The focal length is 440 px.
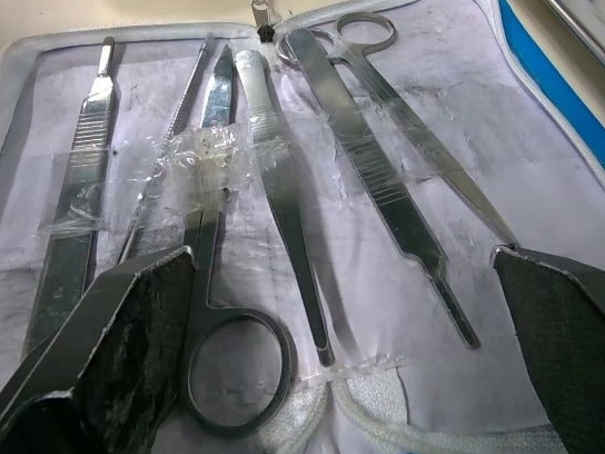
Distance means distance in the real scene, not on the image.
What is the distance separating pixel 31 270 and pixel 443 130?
110 millimetres

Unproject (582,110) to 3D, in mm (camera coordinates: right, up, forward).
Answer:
(81, 34, 126)

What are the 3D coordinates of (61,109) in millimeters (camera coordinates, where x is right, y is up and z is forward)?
(-74, 36, 134)

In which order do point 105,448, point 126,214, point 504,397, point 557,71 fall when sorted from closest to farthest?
1. point 105,448
2. point 504,397
3. point 126,214
4. point 557,71

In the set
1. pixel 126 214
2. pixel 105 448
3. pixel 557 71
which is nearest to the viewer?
pixel 105 448

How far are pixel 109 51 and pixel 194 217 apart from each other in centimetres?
8.2

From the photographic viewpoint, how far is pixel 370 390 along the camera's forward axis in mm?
83

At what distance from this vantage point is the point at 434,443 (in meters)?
0.07

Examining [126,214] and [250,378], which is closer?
[250,378]

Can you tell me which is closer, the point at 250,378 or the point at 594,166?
the point at 250,378

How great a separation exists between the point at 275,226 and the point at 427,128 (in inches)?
2.07

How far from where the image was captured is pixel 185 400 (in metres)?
0.08

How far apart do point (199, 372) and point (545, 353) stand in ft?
0.21

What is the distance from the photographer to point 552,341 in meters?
0.08

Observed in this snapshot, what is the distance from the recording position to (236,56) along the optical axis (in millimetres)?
147

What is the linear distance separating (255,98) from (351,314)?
0.07m

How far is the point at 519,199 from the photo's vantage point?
0.11 metres

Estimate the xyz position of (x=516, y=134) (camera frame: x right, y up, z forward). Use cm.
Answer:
(5.9, 2.6, 12.0)

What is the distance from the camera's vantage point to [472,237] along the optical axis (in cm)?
10.2

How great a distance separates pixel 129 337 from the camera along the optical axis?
0.07 meters

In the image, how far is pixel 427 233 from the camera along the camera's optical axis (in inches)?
4.03

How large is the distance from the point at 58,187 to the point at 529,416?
0.12 m
